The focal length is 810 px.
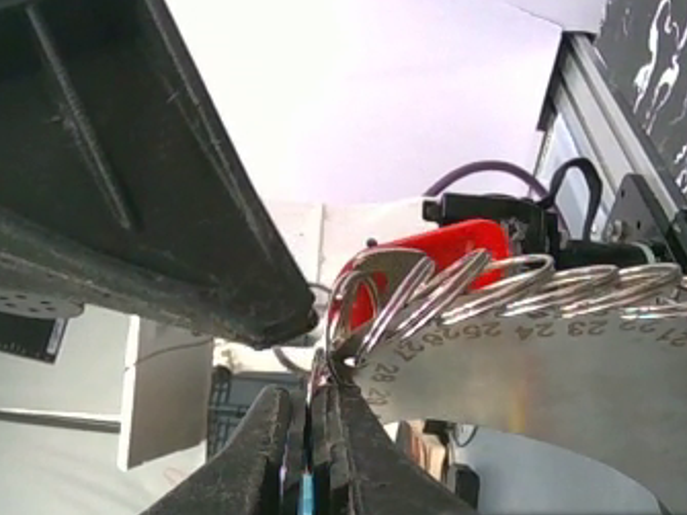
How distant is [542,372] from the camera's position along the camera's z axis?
0.150 metres

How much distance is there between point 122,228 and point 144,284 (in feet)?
0.038

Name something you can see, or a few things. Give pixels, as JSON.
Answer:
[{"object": "coil rings", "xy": [649, 290]}]

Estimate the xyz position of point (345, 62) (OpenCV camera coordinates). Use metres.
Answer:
(0.001, -0.179, 0.751)

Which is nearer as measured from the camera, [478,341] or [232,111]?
[478,341]

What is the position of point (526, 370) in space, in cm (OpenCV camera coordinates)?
(3.4, 2.1, 15.0)

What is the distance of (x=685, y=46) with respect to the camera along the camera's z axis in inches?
19.60

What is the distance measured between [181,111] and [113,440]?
3.119 meters

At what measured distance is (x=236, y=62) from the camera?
0.750 meters

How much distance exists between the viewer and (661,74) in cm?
53.1

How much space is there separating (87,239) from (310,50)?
0.624 metres

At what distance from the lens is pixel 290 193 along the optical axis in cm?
83.9

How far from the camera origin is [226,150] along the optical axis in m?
0.157

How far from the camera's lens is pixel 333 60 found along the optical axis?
0.749 meters

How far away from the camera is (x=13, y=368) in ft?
10.889

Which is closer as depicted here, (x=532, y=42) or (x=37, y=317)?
(x=532, y=42)

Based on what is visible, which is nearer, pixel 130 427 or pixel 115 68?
pixel 115 68
